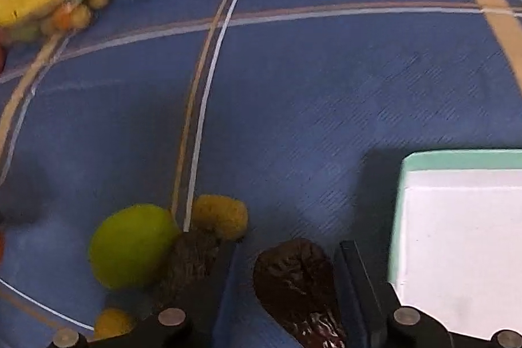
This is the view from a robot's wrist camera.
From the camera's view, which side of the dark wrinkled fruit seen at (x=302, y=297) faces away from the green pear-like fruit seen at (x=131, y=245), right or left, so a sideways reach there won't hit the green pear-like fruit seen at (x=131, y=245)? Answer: right
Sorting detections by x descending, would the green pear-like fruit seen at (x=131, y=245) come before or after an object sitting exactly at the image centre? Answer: after
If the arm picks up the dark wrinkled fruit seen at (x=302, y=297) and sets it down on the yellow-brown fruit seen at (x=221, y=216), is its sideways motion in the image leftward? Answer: yes
